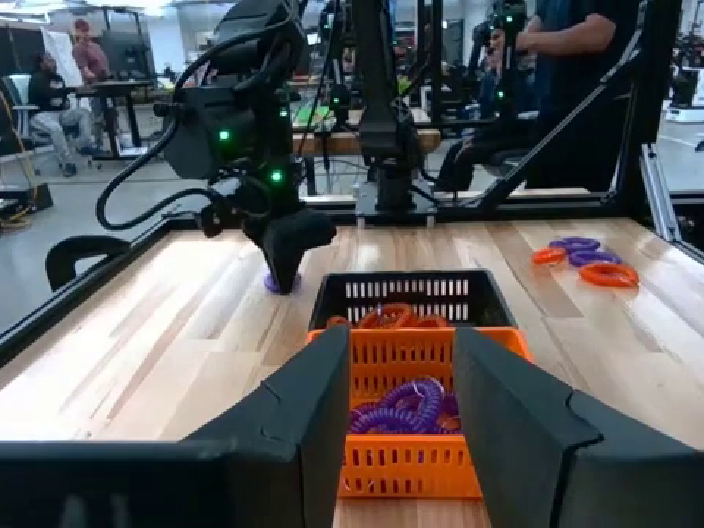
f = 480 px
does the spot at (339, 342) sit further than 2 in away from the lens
yes

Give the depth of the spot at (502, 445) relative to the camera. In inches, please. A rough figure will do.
3 in

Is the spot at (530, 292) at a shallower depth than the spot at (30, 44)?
yes

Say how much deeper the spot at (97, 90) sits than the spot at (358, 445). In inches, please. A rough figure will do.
148 in

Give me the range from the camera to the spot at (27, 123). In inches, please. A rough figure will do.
158 in

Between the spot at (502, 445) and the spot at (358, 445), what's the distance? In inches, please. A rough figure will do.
8 in

